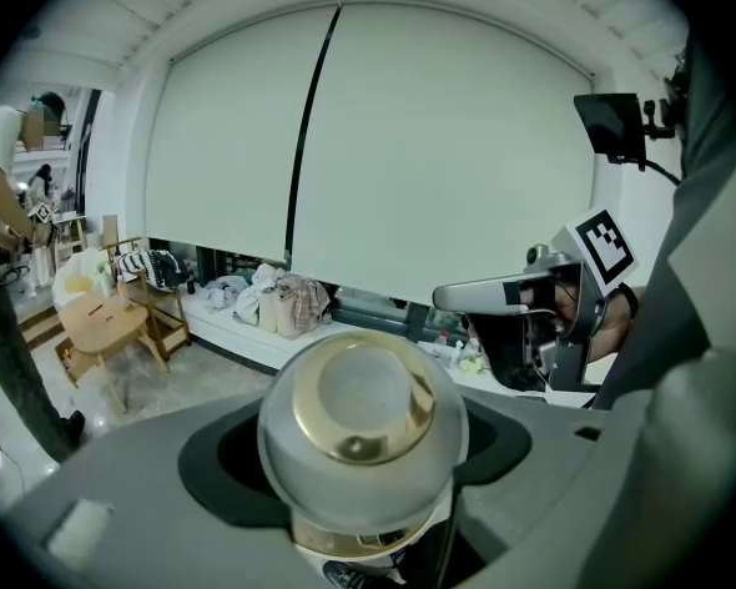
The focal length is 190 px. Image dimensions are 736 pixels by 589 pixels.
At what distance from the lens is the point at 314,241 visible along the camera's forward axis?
958 mm

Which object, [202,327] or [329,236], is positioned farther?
[202,327]

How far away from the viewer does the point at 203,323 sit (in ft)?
3.48

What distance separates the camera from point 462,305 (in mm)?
169

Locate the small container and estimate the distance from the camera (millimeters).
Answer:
(362, 417), 70 millimeters

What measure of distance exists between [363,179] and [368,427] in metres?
0.97

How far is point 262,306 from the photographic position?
89.4 cm

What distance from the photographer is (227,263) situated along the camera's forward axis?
1.43 metres

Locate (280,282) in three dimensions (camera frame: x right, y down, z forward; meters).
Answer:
(-0.462, -0.063, 0.939)

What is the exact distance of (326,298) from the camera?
1041 mm

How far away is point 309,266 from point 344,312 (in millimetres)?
391

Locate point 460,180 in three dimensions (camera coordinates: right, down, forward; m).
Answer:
(0.438, -0.540, 0.763)

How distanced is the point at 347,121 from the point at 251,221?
0.74m

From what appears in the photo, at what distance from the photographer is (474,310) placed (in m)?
0.16

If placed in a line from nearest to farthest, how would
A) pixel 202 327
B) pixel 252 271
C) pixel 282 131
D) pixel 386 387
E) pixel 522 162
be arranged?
pixel 386 387, pixel 522 162, pixel 282 131, pixel 202 327, pixel 252 271

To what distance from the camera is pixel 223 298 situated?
104.9cm

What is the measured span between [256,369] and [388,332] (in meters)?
0.94

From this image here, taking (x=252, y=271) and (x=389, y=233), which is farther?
(x=252, y=271)
